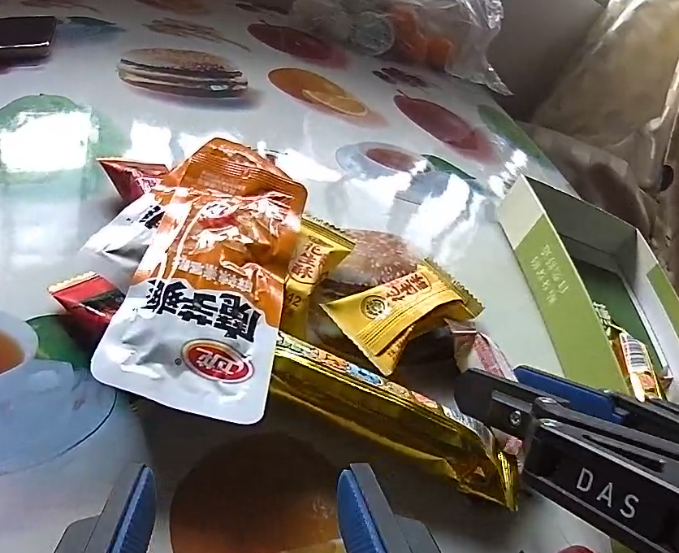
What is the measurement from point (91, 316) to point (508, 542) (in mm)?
183

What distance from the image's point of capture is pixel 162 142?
255mm

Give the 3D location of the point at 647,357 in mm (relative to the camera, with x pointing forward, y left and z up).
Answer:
(265, -194, -41)

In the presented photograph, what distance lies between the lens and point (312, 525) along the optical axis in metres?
0.149

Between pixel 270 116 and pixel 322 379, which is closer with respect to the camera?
pixel 322 379

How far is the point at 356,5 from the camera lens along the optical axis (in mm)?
469

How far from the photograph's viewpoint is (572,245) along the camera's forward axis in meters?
0.358

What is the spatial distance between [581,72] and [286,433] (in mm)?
784

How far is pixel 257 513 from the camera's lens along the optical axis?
144 mm

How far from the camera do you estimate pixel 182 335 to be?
150 mm

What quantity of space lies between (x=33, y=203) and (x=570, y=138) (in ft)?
2.399

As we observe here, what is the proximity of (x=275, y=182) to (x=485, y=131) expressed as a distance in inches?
12.28

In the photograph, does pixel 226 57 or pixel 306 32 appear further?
pixel 306 32

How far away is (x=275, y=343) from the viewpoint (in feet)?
0.542

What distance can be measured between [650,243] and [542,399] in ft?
2.227

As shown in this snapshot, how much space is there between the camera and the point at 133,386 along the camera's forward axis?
0.134 meters

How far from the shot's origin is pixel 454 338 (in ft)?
0.747

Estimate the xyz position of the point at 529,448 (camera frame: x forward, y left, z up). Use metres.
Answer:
(0.124, -0.053, -0.044)

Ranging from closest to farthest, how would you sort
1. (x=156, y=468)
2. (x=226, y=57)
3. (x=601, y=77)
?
(x=156, y=468) → (x=226, y=57) → (x=601, y=77)

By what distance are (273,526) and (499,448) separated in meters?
0.091

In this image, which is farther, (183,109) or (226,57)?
(226,57)

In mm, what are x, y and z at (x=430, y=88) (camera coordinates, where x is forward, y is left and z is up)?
(490, -100, 195)

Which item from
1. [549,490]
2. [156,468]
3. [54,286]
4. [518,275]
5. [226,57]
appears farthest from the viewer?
[226,57]
